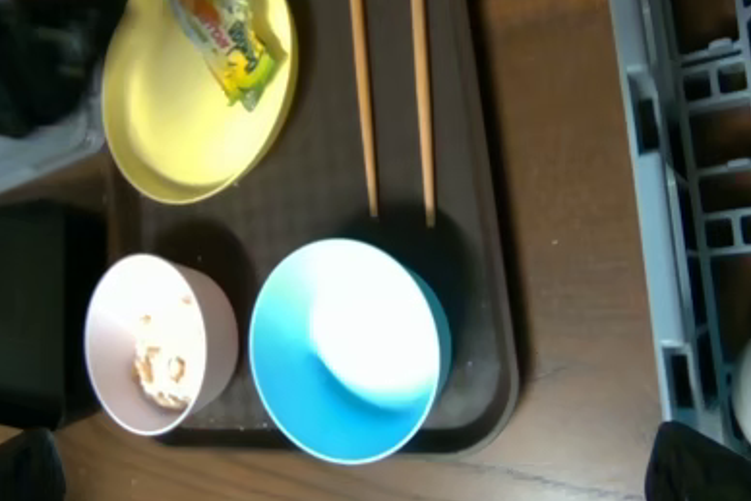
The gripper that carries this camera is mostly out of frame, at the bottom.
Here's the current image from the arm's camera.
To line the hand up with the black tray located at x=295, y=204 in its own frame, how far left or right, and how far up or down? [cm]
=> Left by 3.3 cm, then down by 7.2 cm.
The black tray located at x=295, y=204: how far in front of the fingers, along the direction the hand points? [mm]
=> 314 mm.
